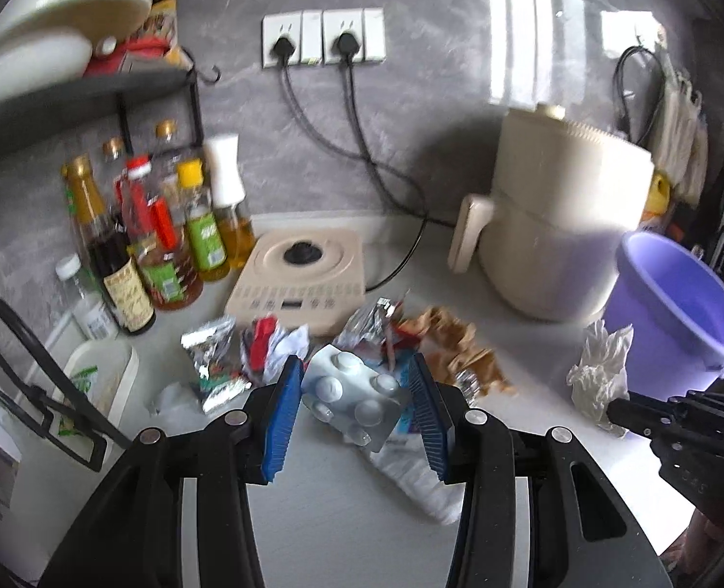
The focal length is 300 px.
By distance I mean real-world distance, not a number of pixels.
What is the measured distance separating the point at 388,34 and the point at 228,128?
0.938ft

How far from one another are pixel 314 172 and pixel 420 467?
0.428m

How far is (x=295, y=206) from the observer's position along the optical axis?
18.83 inches

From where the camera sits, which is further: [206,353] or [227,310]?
[227,310]

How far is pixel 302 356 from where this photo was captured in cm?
30.1

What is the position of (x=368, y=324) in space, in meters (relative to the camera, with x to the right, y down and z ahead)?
(0.006, 0.030, 0.289)

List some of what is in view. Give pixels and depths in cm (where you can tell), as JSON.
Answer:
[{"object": "cream air fryer", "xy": [558, 219], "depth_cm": 26.7}, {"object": "black rack", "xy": [78, 88]}, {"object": "bucket", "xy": [679, 306]}, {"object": "silver pill blister pack", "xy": [354, 398], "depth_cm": 11.1}, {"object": "tissue", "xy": [599, 379]}, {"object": "flat cream cooker", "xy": [301, 277], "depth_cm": 38.4}]

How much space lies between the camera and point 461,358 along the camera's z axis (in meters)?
0.249

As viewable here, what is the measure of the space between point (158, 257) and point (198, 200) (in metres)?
0.096

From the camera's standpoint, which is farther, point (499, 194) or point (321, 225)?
point (321, 225)

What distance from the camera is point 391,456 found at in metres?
0.221

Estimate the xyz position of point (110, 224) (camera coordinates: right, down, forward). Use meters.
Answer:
(-0.304, -0.083, 0.257)

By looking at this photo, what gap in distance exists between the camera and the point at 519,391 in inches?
10.73

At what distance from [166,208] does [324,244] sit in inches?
9.40

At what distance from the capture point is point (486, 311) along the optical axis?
14.64 inches

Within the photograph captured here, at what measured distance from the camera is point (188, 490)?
0.606 feet

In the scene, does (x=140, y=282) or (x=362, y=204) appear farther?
(x=362, y=204)

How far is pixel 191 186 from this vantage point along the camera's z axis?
0.334 metres
